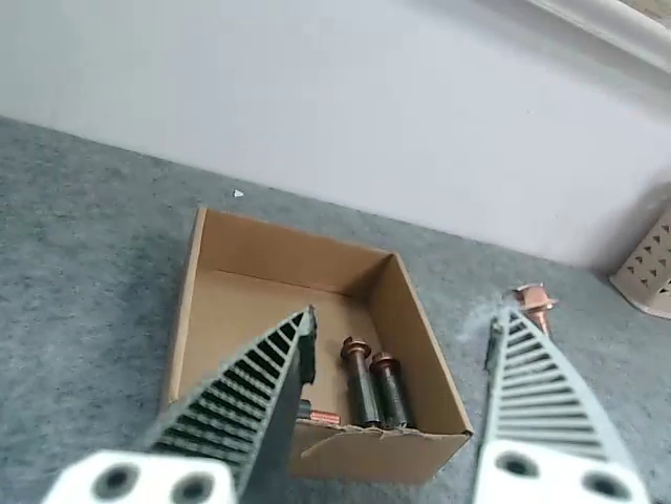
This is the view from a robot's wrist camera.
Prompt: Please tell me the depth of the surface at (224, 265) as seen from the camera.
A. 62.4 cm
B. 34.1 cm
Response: B.

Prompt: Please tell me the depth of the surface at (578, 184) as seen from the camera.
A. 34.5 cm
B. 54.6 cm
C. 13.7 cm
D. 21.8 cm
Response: B.

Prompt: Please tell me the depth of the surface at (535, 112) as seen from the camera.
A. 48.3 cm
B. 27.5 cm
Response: A.

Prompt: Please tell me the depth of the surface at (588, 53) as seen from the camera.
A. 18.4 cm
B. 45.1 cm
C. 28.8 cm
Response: B.

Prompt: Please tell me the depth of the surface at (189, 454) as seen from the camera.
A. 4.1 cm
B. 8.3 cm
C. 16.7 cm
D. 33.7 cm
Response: B.

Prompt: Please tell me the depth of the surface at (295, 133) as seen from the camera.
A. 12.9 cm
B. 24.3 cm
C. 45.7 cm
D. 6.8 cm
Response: C.

